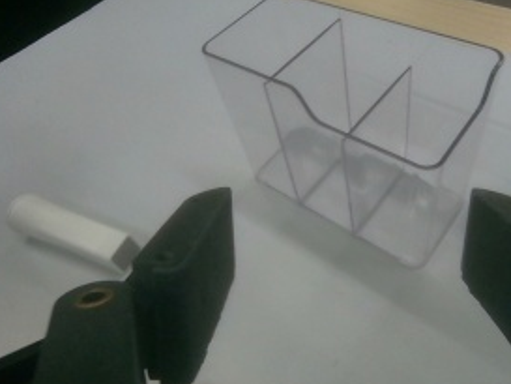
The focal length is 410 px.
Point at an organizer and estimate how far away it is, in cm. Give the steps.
Location: (354, 90)
Edge pixels: (309, 207), (364, 15)
Span in the image = sqrt((364 - 309)**2 + (207 - 15)**2) = 200 px
True span ~ 11.2 cm
Distance = focal length * true span / span in the image = 410 * 11.2 / 200 = 23.0 cm
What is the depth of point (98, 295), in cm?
6.5
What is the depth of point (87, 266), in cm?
25.2
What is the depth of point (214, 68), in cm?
20.4
